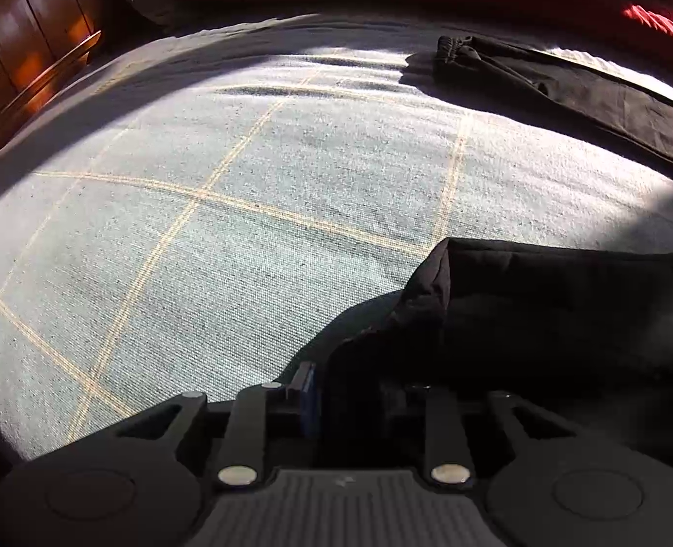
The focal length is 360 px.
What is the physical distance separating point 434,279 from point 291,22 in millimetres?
540

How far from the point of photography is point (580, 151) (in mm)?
239

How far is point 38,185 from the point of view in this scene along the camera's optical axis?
294 mm

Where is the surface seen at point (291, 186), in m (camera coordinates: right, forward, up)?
(-0.029, 0.232, 0.057)

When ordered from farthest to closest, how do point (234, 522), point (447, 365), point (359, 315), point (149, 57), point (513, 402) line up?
point (149, 57) > point (359, 315) > point (447, 365) > point (513, 402) > point (234, 522)

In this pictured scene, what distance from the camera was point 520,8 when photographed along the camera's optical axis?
0.45 meters

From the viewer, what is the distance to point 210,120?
0.29 meters

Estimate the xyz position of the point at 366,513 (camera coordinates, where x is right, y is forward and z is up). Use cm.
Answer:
(0.5, 4.9, -3.9)

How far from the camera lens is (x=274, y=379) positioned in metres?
0.16

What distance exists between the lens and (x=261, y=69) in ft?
1.17

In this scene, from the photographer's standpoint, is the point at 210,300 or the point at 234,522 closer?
the point at 234,522

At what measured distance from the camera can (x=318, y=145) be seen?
0.835ft

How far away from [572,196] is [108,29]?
0.99 metres

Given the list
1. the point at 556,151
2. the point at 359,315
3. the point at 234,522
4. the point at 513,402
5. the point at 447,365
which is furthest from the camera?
the point at 556,151

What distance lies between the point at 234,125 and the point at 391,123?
0.432 ft

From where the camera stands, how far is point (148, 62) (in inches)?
18.55

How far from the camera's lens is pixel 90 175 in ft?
0.91

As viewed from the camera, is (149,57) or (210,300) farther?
(149,57)

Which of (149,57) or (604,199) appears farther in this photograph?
(149,57)

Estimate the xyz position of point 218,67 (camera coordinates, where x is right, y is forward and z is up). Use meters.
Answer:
(-0.147, 0.383, 0.257)

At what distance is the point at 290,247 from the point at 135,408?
123mm

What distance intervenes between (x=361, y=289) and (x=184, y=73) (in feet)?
1.31

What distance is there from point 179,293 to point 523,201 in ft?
0.72
